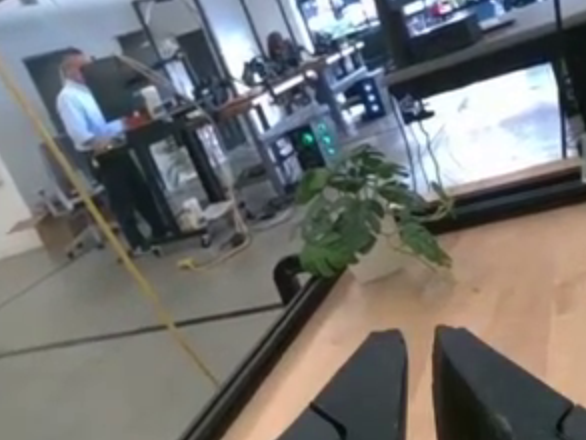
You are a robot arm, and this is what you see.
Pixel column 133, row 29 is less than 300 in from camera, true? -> Yes
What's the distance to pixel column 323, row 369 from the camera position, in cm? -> About 54.8 cm
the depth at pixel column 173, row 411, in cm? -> About 224.6 cm
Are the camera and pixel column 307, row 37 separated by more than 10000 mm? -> No
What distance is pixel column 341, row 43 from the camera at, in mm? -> About 4654 mm
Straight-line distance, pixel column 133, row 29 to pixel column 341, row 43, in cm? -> About 165.0 cm
